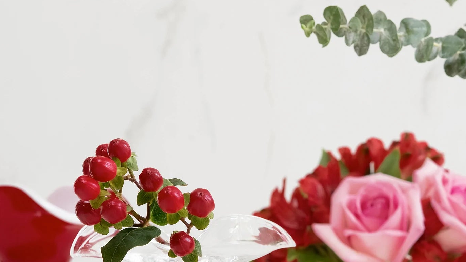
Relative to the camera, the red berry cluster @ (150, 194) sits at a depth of 611 mm.
